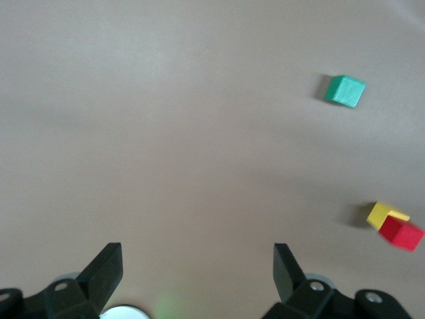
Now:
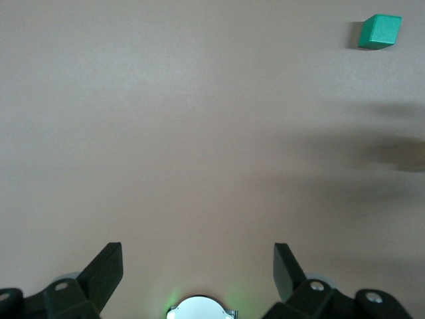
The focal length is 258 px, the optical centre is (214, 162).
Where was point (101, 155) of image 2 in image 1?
[46, 150]
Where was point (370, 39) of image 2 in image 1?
[334, 97]
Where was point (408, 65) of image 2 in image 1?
[366, 127]
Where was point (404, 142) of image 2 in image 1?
[348, 198]
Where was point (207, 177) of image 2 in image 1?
[153, 194]
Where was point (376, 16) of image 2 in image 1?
[344, 76]
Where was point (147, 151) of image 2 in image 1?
[96, 157]
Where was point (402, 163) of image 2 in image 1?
[343, 217]
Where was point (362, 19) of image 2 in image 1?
[332, 74]
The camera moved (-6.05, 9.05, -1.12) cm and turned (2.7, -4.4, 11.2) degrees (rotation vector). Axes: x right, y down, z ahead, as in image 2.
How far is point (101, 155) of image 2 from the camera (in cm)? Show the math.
Match in image 1: (46, 150)
Lens distortion: small
Corrected for the turn = (46, 150) rotated by (-2.7, 4.4, -11.2) degrees = (75, 192)
Shift in y = 192 - 155 = 37 px
Pixels from centre = 192 - 162 = 30 px
Depth = (focal length * move down - pixels from centre * move ahead) / shift = (258 * 9.05 - 30 * (-1.12)) / 37 = (2334.9 - (-33.6)) / 37 = 2368.5 / 37 = 64.0 cm
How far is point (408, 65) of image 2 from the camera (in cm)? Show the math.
Match in image 1: (366, 127)
Lens distortion: small
Corrected for the turn = (366, 127) rotated by (-2.7, 4.4, -11.2) degrees = (383, 106)
Shift in y = 106 - 65 = 41 px
Pixels from centre = 106 - 162 = -56 px
Depth = (focal length * move down - pixels from centre * move ahead) / shift = (258 * 9.05 - (-56) * (-1.12)) / 41 = (2334.9 - 62.72) / 41 = 2272.18 / 41 = 55.4 cm
